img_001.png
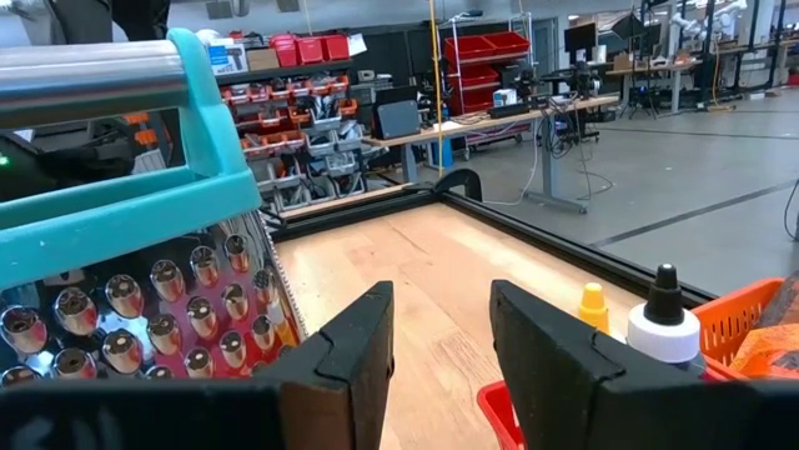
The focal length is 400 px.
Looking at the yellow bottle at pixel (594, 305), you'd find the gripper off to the left in this shot.
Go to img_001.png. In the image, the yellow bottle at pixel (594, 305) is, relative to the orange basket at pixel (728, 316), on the left.
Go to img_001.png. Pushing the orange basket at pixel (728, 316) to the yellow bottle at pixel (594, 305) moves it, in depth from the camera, closer
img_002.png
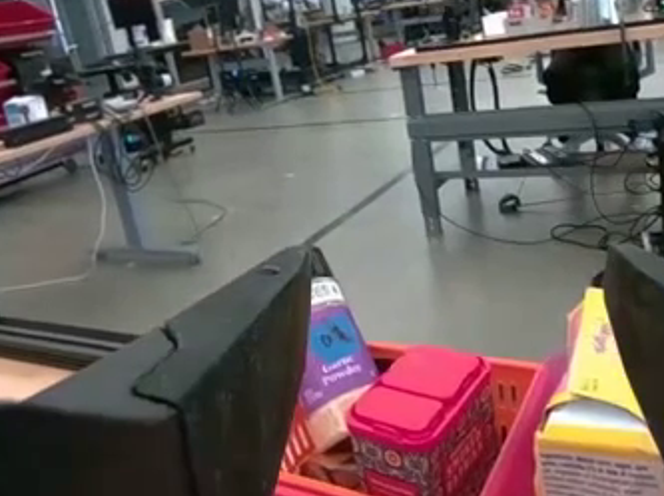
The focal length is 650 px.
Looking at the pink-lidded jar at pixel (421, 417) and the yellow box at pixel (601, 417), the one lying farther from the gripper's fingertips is the pink-lidded jar.
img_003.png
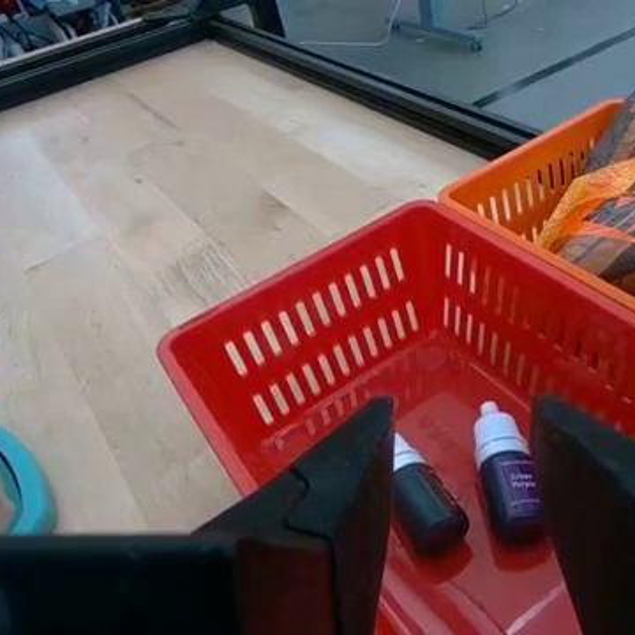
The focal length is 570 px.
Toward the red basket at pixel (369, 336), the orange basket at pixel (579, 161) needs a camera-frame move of 9.3cm to the left, 7.8cm down and 2.6cm back.
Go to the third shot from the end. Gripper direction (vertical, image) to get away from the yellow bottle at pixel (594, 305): up.
